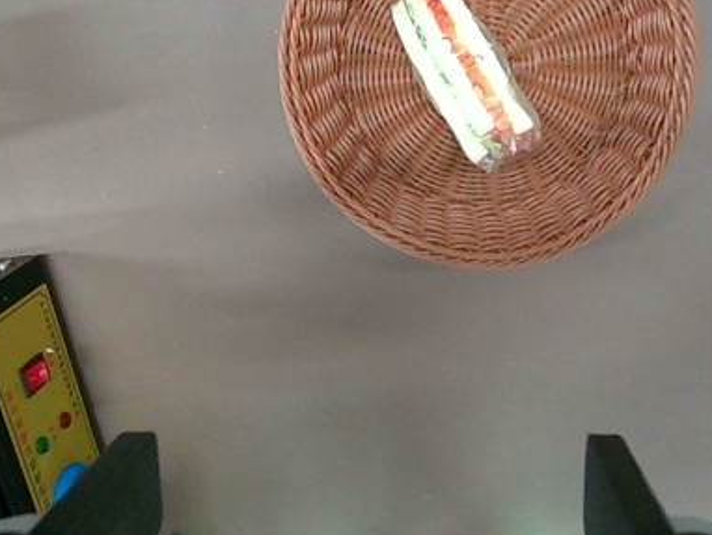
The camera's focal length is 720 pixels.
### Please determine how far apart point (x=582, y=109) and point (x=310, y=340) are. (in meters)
My estimate is 0.304m.

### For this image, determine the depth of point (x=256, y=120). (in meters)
Maybe 0.584m.

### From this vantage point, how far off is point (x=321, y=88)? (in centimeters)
About 53.6cm from the camera.

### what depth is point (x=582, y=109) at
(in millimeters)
530mm from the camera.

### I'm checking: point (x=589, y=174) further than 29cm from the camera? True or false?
True

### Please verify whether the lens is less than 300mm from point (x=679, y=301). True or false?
False

